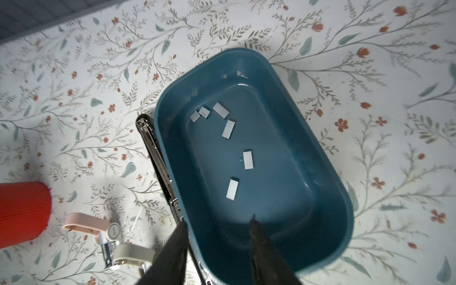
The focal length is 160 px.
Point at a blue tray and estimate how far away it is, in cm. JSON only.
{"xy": [292, 190], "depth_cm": 21.7}
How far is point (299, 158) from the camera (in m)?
0.212
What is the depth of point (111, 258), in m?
0.249
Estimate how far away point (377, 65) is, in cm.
22.2
